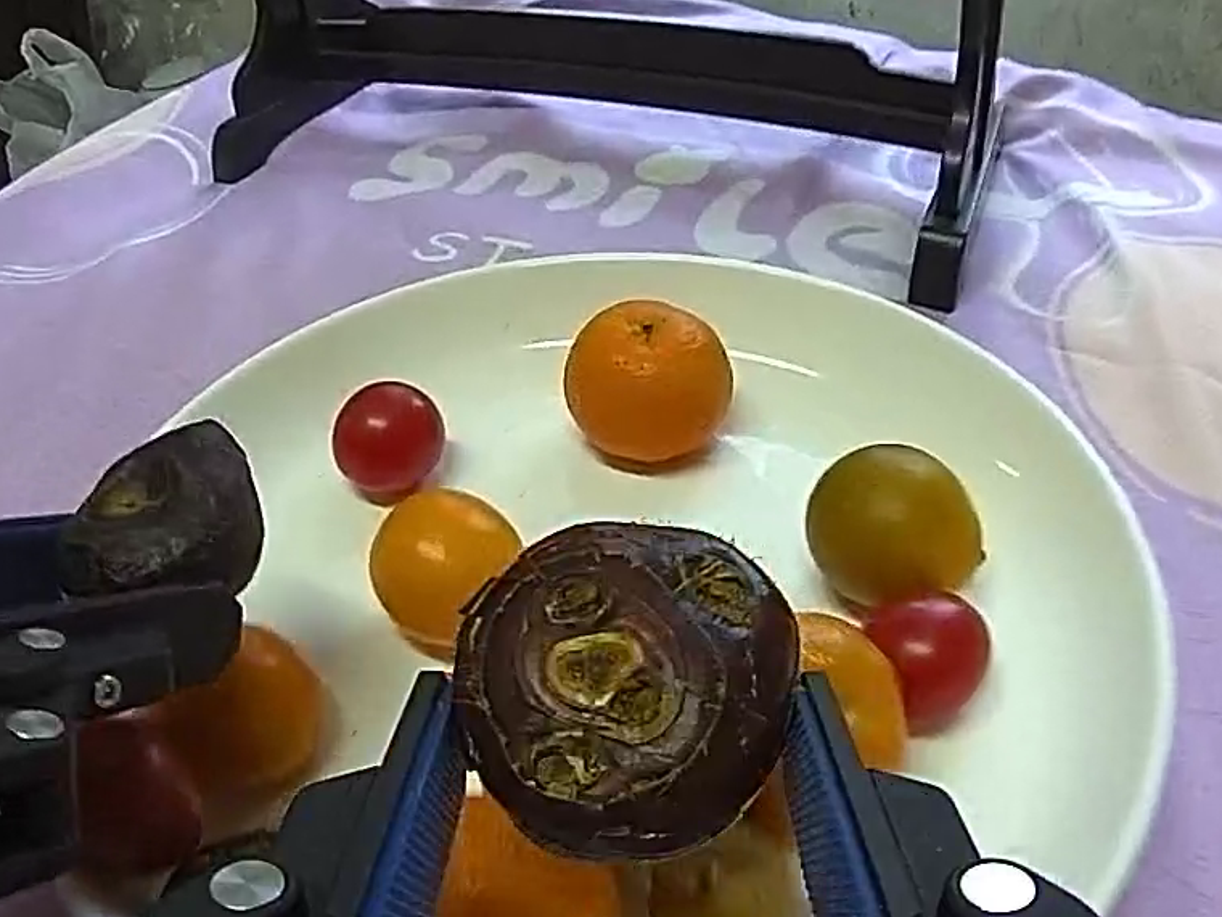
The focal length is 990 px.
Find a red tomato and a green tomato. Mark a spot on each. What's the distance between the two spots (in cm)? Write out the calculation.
Red tomato: at (389, 441), depth ≈ 25.6 cm
Green tomato: at (893, 525), depth ≈ 21.3 cm
Difference in the image plane ≈ 12.2 cm
Depth difference = 25.6 - 21.3 = 4.3 cm
Distance = √(difference in the image plane² + depth difference²) = √(12.2² + 4.3²) = 12.9 cm
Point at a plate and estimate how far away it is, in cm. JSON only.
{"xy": [1071, 542], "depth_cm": 21.7}
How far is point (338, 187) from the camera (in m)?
0.421
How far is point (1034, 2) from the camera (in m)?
0.861
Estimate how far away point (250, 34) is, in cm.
125.7
